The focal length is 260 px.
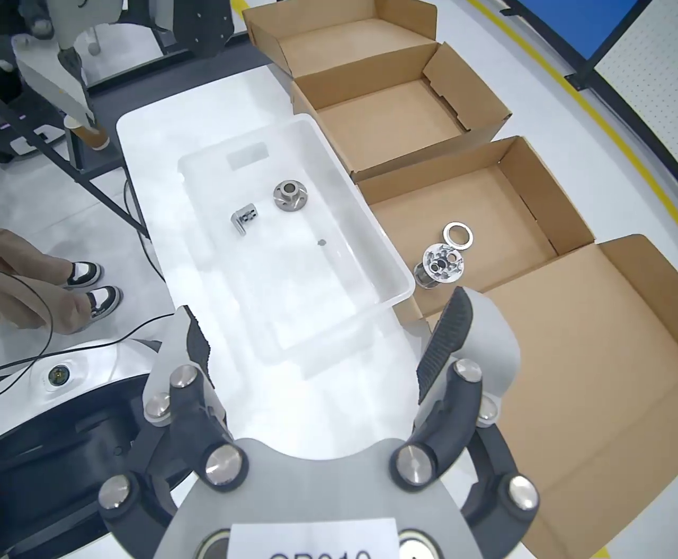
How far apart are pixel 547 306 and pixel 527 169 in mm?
256

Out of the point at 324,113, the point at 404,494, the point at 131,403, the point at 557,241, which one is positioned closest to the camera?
the point at 404,494

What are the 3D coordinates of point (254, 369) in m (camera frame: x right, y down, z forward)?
(-0.105, 0.124, 0.345)

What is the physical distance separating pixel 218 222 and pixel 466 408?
41.6 centimetres

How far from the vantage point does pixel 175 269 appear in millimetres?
379

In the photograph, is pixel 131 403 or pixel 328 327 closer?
pixel 328 327

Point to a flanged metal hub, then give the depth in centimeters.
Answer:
(289, 195), 40.2 centimeters

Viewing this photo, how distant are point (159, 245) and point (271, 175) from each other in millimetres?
210

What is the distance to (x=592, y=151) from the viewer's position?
4.224 ft

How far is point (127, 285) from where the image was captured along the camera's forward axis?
1.008 m

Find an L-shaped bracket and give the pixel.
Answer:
[243,219]

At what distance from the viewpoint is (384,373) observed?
0.349m

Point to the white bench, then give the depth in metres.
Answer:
(150, 159), 0.444 metres

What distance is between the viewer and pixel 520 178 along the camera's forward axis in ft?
1.428

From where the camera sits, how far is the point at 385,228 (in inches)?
16.72

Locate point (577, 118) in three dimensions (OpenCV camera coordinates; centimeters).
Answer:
(145.9, -95.9, 136.2)

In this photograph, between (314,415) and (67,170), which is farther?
(67,170)

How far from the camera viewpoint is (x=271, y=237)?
1.313ft

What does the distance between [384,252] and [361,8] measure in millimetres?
647

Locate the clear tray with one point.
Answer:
[353, 224]

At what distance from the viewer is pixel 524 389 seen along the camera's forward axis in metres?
0.273

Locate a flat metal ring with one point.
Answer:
(458, 235)
